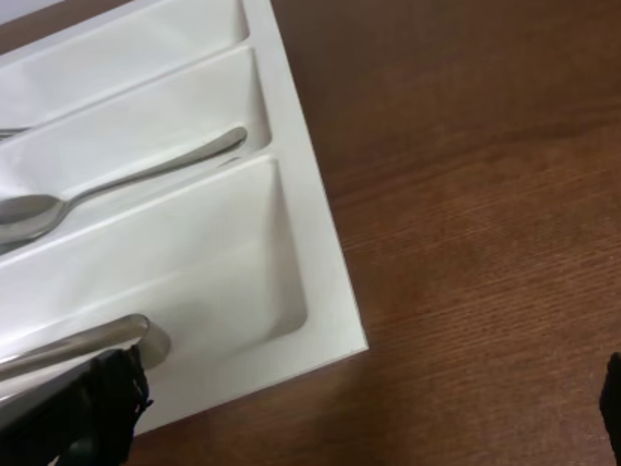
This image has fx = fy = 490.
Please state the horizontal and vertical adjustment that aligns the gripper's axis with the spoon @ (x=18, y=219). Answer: left by 8.8 inches, then down by 2.7 inches
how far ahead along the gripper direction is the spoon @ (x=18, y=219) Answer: 7.9 inches
